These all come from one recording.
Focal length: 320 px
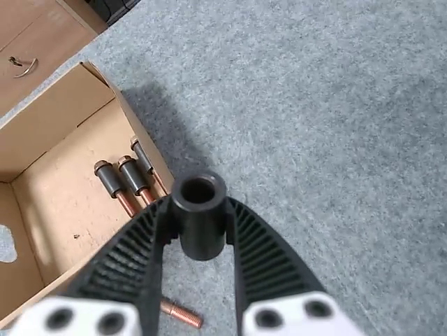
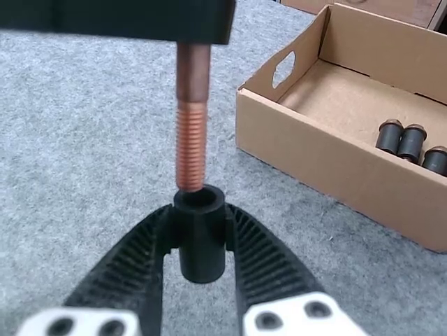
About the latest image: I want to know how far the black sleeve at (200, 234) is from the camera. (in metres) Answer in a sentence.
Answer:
The scene depth at the black sleeve at (200, 234) is 0.119 m.
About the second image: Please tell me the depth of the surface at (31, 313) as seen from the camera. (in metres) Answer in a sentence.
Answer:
Looking through the camera, the surface at (31, 313) is about 0.207 m away.
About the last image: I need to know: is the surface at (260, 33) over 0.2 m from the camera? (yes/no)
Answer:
Yes
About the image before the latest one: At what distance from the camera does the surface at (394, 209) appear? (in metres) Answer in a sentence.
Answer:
The scene depth at the surface at (394, 209) is 0.249 m.
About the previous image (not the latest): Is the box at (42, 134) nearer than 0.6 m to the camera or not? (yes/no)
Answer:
Yes
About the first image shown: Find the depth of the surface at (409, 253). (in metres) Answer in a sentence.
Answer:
From where the picture was taken, the surface at (409, 253) is about 0.238 m away.
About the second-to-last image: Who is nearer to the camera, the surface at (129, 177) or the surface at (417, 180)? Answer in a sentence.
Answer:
Between the surface at (129, 177) and the surface at (417, 180), the one closer to the camera is the surface at (417, 180).
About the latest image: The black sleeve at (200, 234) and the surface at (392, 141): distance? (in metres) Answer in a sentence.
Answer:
Measured point to point, the black sleeve at (200, 234) and the surface at (392, 141) are 0.226 m apart.
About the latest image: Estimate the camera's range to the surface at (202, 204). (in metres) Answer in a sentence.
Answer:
The estimated depth of the surface at (202, 204) from the camera is 0.120 m.
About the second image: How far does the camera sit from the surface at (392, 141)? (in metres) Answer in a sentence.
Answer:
Measured from the camera, the surface at (392, 141) is 0.275 m away.
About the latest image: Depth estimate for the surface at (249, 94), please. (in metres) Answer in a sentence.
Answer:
Seen from the camera, the surface at (249, 94) lies at a depth of 0.240 m.
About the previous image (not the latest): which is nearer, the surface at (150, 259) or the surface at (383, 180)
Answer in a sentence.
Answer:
Measured from the camera, the closer of the surface at (150, 259) and the surface at (383, 180) is the surface at (150, 259).
